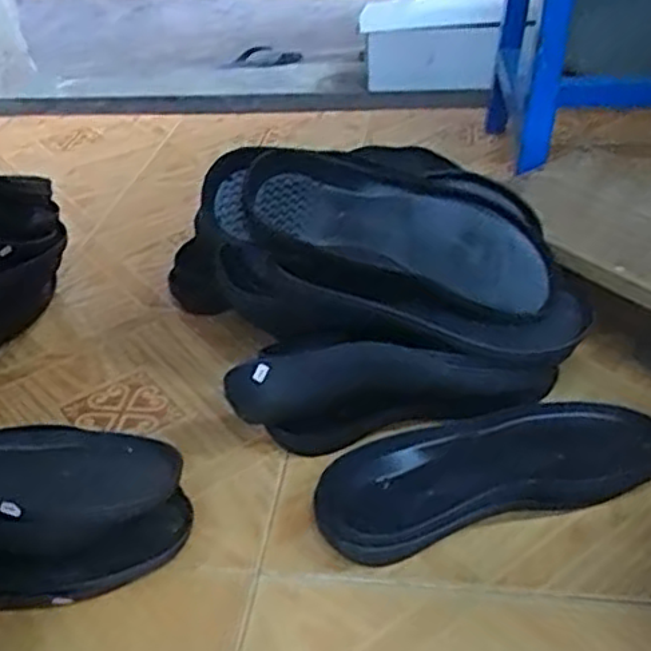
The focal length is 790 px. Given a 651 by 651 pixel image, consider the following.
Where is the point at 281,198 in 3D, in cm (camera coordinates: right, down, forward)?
(-3.2, -9.3, 58.1)

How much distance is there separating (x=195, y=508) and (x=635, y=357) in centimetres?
38.1

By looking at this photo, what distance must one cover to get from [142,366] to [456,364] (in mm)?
302

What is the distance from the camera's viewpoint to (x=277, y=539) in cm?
55.3

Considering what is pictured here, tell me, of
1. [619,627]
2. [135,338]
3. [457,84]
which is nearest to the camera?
[619,627]

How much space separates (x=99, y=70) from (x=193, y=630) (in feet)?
5.174

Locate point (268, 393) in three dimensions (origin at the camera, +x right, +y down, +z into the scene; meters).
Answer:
(-0.041, 0.048, 0.565)

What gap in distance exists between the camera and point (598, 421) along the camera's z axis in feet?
2.007

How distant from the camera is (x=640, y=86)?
0.949 meters

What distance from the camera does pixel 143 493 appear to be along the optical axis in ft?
1.720

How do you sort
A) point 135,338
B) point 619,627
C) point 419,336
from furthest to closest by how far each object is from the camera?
point 135,338 → point 419,336 → point 619,627

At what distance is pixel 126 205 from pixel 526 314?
599mm

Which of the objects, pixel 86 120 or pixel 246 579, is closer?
pixel 246 579

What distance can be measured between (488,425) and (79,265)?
494 millimetres

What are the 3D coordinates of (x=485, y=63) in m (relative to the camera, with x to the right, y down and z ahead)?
(0.216, -0.353, 1.063)

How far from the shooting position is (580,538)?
545 mm

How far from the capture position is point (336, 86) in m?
1.241

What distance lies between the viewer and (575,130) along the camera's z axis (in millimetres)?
1274

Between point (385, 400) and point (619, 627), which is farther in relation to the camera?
point (385, 400)

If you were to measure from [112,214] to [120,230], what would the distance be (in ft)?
0.169

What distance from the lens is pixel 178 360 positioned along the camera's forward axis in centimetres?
72.9

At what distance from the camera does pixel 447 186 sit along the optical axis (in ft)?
2.025

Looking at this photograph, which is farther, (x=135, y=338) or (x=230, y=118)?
(x=230, y=118)
